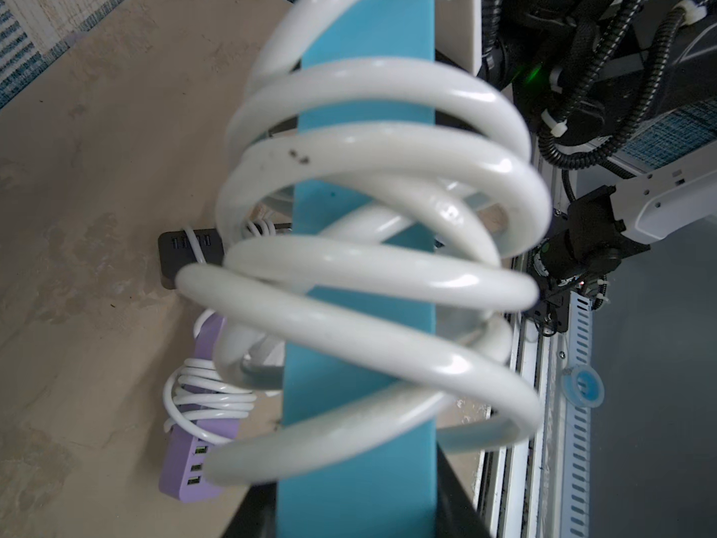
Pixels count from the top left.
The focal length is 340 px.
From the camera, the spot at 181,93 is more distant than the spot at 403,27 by 38.5 cm.
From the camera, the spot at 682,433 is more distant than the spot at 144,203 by 9.0 cm.
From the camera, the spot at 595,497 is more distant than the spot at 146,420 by 9.1 cm.
